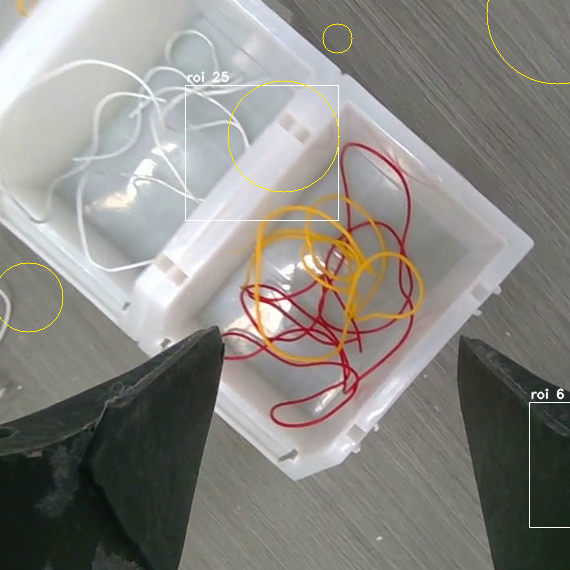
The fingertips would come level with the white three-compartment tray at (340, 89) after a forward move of 14 centimetres.
